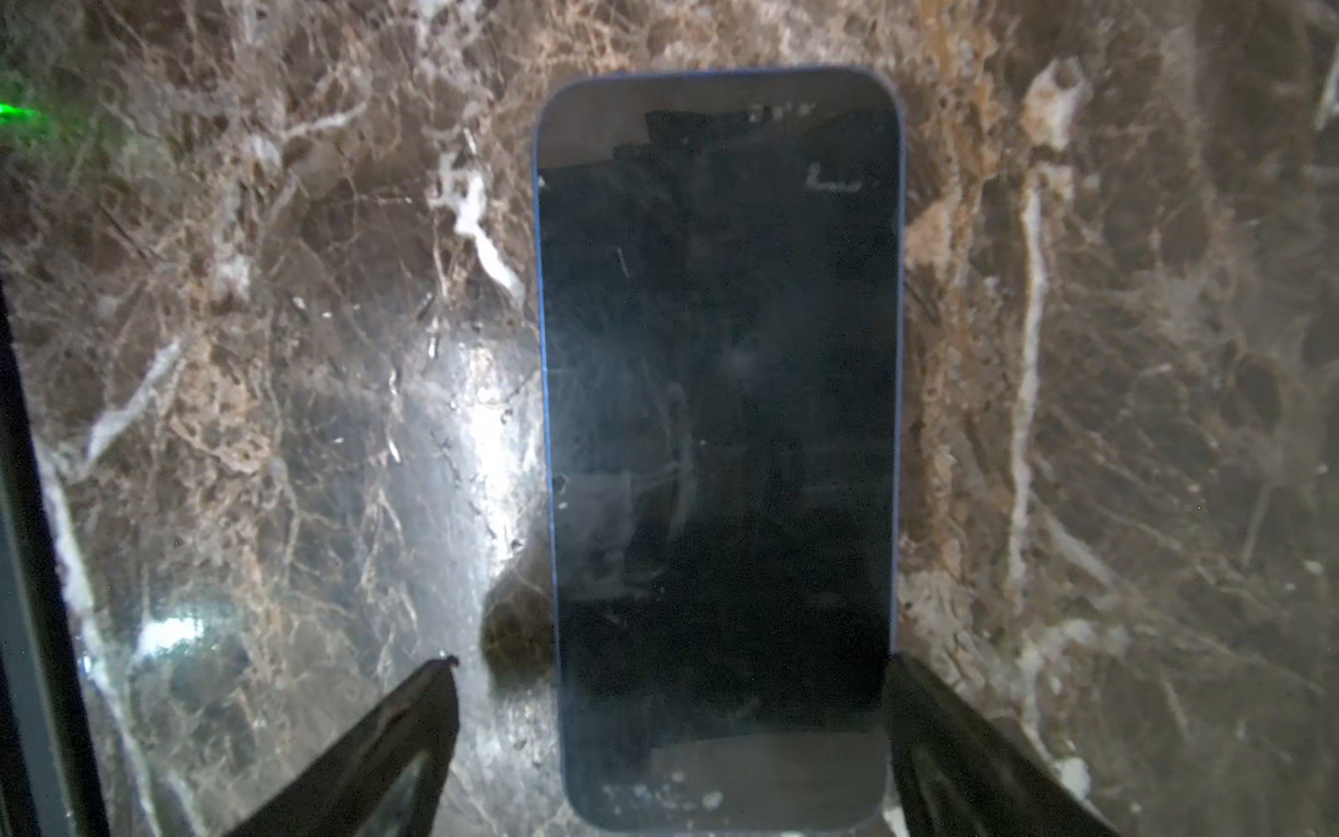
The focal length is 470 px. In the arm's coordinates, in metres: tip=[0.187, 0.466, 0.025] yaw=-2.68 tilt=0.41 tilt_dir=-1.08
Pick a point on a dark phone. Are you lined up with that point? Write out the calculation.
Dark phone: pixel (720, 434)
Where the gripper would land: (664, 649)
Offset right in the image ≈ 0.013 m
Offset up in the image ≈ 0.046 m
Image right, in the arm's axes = (cos(yaw), sin(yaw)) = (cos(-2.68), sin(-2.68)) = (-0.895, -0.445)
Image up, in the arm's axes = (-sin(yaw), cos(yaw)) = (0.445, -0.895)
Move = offset right × image right + offset up × image up = 0.013 × (-0.895, -0.445) + 0.046 × (0.445, -0.895) = (0.009, -0.047) m
Target = tip + move = (0.187, 0.466) + (0.009, -0.047) = (0.196, 0.419) m
Distance to move = √(0.009² + (-0.047)²) = 0.048 m
Lined up (within 0.02 m)? 0.048 ≥ 0.02, so no
